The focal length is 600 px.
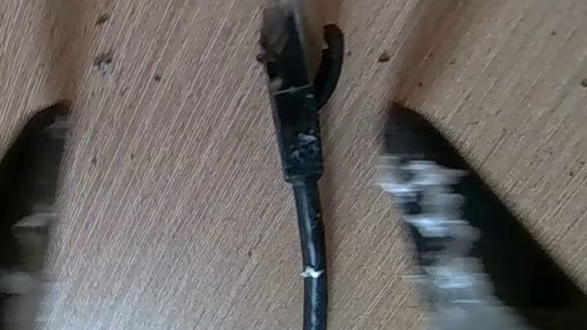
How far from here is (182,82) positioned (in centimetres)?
11.9

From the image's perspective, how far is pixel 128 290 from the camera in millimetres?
142

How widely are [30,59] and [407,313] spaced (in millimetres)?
107

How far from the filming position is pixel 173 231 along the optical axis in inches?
5.38

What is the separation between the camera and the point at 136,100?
120 mm

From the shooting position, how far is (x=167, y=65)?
0.384 feet

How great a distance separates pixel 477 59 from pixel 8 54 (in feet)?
0.309

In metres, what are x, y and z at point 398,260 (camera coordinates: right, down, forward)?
(0.023, 0.022, 0.147)

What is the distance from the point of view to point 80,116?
0.389 ft

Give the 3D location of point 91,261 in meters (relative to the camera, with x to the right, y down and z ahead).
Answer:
(-0.048, 0.023, 0.136)

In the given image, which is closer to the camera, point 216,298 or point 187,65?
point 187,65

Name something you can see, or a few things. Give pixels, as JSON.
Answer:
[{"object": "thick black ethernet cable", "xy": [296, 116]}]

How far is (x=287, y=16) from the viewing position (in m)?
0.110

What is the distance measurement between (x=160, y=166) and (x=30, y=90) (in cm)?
3.2

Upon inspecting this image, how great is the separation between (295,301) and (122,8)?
0.081m

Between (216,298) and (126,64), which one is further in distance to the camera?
(216,298)

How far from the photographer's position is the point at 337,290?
149 millimetres

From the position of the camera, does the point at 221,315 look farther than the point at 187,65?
Yes
